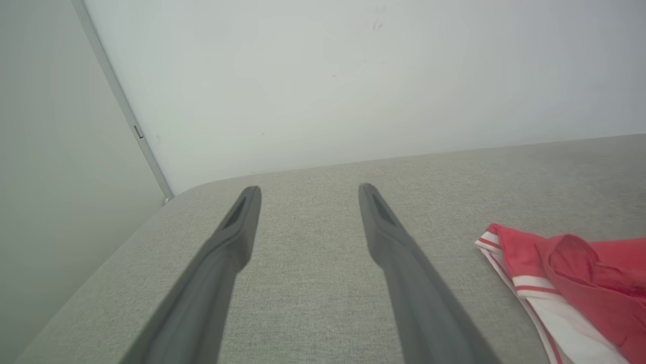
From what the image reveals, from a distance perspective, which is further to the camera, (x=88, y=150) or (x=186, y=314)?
(x=88, y=150)

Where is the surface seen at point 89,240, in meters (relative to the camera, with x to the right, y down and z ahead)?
(-0.524, 0.151, 0.532)

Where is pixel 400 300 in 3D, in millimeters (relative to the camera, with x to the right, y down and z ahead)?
(22, 35, 68)

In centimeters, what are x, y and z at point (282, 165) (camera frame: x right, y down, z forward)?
(-11.9, -2.6, 73.3)

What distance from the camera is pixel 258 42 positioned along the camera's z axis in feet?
1.92

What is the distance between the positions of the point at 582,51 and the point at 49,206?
1.21 metres

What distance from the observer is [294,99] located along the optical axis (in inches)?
25.26

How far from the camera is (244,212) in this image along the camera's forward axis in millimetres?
89

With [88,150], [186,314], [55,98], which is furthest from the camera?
[88,150]

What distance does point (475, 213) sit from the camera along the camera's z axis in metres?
0.31

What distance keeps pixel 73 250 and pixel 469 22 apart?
3.248 ft

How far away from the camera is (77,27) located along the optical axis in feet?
1.75

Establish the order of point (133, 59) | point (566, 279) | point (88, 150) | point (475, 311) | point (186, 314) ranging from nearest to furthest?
point (186, 314) < point (566, 279) < point (475, 311) < point (88, 150) < point (133, 59)

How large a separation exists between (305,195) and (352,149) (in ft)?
1.04

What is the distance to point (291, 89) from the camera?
24.80 inches

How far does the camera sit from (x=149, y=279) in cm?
29.8

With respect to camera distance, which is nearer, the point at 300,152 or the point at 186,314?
the point at 186,314

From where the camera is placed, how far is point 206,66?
61.7 cm

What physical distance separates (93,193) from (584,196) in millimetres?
903

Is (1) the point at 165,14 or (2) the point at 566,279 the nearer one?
(2) the point at 566,279

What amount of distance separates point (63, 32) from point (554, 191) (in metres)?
0.96

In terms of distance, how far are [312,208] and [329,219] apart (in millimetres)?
42

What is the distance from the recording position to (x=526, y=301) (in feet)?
0.66
